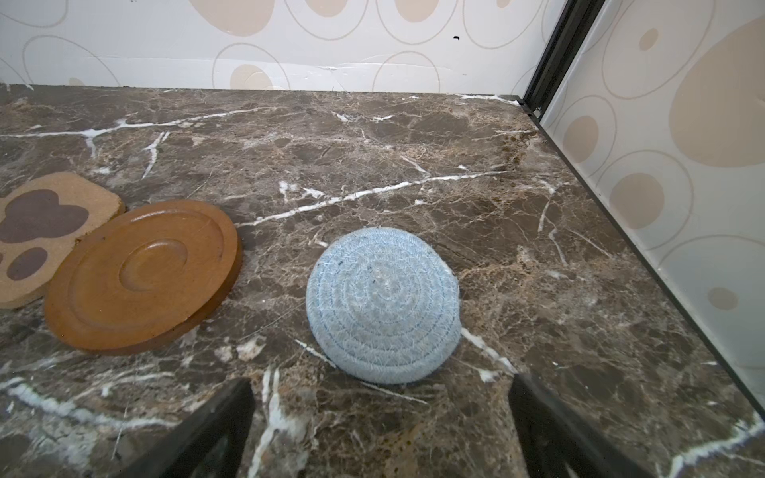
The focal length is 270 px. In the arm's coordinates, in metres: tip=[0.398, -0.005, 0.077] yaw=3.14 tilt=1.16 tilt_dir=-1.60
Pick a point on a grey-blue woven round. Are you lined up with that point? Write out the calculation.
Grey-blue woven round: pixel (383, 287)
Spot straight below the gripper: (372, 421)
Error right in the image ~ 0.007 m
Error up in the image ~ 0.074 m
Image right, in the arm's axes = (cos(yaw), sin(yaw)) = (cos(3.14), sin(3.14)) = (-1.000, 0.002)
Image up, in the arm's axes = (-sin(yaw), cos(yaw)) = (-0.002, -1.000)
Move = error right * image right + error up * image up = 0.007 * (-1.000, 0.002) + 0.074 * (-0.002, -1.000) = (-0.007, -0.074) m
Goal = tip + move = (0.398, -0.005) + (-0.007, -0.074) = (0.391, -0.079) m
Distance to move = sqrt((-0.007)**2 + (-0.074)**2) = 0.074 m
Lined up (within 0.02 m)? 0.074 >= 0.02, so no
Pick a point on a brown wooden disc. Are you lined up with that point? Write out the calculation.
Brown wooden disc: pixel (147, 276)
Spot straight below the gripper: (372, 421)
Error right in the image ~ -0.153 m
Error up in the image ~ 0.078 m
Image right, in the arm's axes = (cos(yaw), sin(yaw)) = (cos(3.14), sin(3.14)) = (-1.000, 0.002)
Image up, in the arm's axes = (-sin(yaw), cos(yaw)) = (-0.002, -1.000)
Move = error right * image right + error up * image up = -0.153 * (-1.000, 0.002) + 0.078 * (-0.002, -1.000) = (0.153, -0.078) m
Goal = tip + move = (0.398, -0.005) + (0.153, -0.078) = (0.551, -0.083) m
Distance to move = sqrt(0.153**2 + (-0.078)**2) = 0.172 m
Lined up (within 0.02 m)? 0.172 >= 0.02, so no
